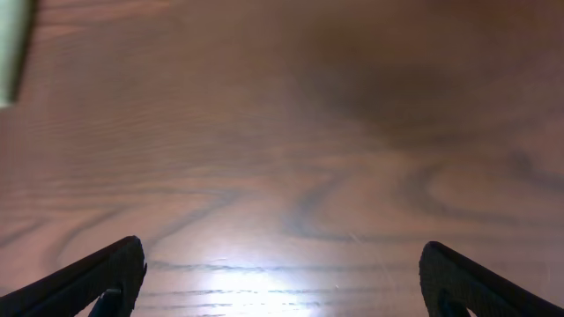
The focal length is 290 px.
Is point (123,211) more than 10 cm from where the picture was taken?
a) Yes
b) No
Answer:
a)
